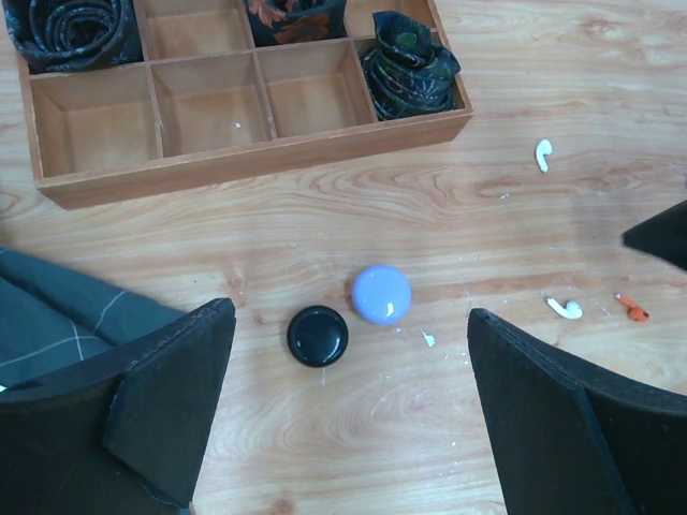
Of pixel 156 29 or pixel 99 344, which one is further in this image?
pixel 156 29

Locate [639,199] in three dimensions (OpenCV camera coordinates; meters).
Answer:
(0.301, -0.065, 0.432)

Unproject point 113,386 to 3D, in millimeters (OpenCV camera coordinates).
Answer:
(-45, 24, 78)

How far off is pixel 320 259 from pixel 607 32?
43.2 cm

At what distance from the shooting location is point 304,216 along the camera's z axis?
0.368 m

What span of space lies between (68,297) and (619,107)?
561 millimetres

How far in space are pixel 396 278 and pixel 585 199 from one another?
8.87 inches

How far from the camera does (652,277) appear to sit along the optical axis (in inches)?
16.23

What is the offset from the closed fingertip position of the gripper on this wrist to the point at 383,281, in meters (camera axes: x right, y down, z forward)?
(0.028, -0.002, 0.197)

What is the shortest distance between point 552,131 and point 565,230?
0.353 ft

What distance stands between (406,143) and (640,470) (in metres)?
0.356

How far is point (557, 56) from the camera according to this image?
45.7 centimetres

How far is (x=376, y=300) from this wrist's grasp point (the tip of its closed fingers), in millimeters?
195

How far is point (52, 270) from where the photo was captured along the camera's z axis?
1.011 feet

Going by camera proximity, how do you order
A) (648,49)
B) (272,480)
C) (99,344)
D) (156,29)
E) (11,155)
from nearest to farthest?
(99,344) < (272,480) < (11,155) < (156,29) < (648,49)

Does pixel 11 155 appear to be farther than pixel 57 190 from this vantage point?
Yes

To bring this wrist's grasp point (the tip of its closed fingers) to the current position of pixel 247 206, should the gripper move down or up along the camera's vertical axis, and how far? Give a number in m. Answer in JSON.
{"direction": "up", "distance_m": 0.066}

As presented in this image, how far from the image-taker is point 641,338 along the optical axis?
15.53 inches

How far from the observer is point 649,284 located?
1.345 feet

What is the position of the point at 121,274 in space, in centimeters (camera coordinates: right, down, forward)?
(-18.2, 1.0, 33.2)

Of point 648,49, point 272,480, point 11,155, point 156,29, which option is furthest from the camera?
point 648,49

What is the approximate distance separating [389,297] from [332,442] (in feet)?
0.403

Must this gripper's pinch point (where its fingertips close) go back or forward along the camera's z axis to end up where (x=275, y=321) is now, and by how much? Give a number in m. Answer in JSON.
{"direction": "forward", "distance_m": 0.194}

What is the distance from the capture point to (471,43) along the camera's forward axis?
442 millimetres

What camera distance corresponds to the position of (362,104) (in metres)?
0.364

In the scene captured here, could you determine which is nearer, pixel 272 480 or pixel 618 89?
pixel 272 480

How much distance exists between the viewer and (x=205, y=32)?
389mm
